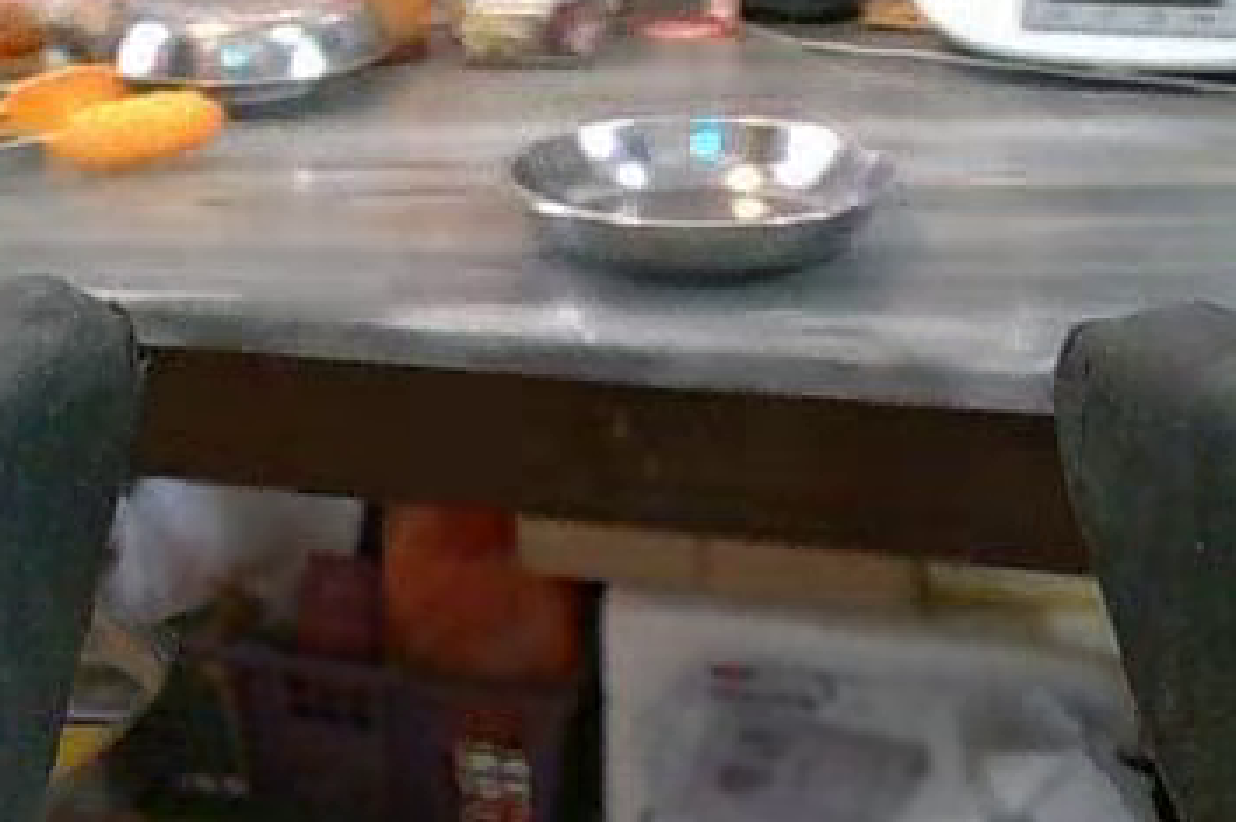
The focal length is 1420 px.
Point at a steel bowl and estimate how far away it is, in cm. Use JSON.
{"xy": [246, 36], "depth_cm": 79.0}
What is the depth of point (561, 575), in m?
1.115
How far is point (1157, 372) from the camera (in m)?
0.088
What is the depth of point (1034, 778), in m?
0.916
